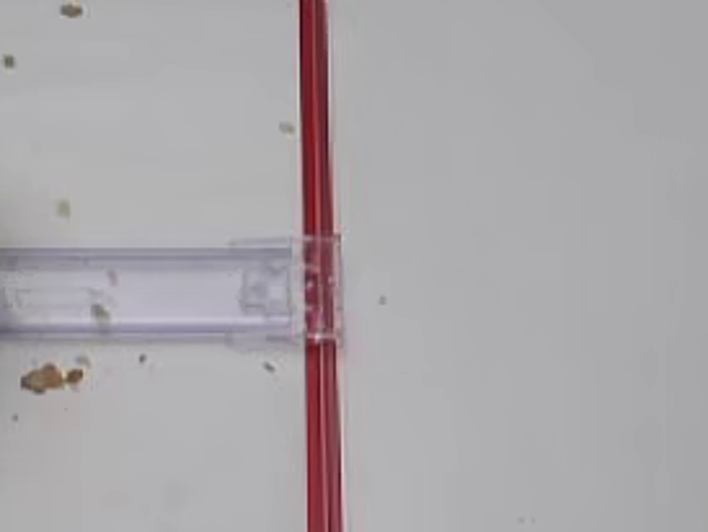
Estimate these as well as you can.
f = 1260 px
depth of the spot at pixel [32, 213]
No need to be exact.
422 millimeters.
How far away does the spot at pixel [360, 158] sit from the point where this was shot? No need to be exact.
444 millimeters.
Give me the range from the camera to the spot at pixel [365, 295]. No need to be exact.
410 millimeters.
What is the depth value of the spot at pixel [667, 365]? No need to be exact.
401 millimeters.
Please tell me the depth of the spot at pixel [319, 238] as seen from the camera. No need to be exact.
422 millimeters.
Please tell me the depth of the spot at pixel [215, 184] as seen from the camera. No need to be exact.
434 millimeters.
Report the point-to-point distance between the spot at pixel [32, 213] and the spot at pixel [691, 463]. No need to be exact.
226 millimeters.
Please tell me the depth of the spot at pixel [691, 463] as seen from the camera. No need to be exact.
381 millimeters.
